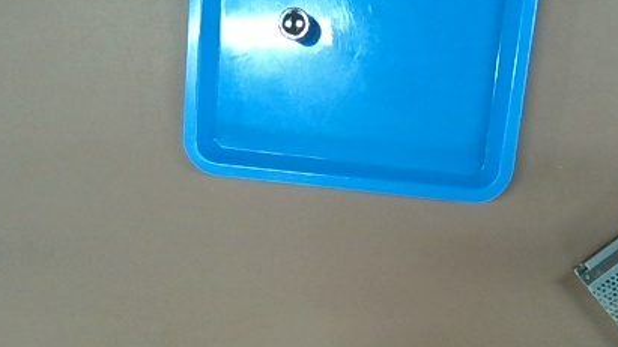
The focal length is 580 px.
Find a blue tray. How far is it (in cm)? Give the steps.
Position in the image: (358, 60)
Opposite edges: (190, 33), (528, 69)
Span in pixels = √((528 − 190)² + (69 − 33)²) = 340 px
Physical span ≈ 33.3 cm
Distance from the camera = focal length × physical span ÷ span in pixels = 580 × 33.3 ÷ 340 = 56.8 cm
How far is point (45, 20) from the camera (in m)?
0.597
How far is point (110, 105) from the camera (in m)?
0.611
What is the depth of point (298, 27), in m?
0.552
